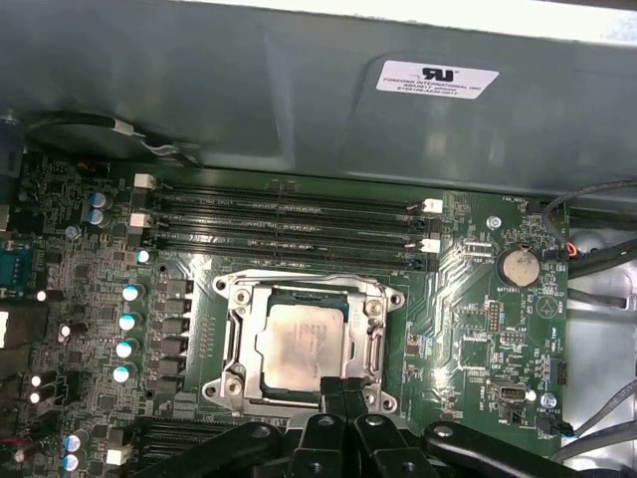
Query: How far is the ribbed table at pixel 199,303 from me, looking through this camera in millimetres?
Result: I can't see the ribbed table here.
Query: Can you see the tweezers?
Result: nope
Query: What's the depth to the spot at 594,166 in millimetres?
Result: ~169mm
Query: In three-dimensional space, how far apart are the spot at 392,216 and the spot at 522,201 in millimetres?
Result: ~75mm
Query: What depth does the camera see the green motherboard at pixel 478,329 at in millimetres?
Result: ~214mm
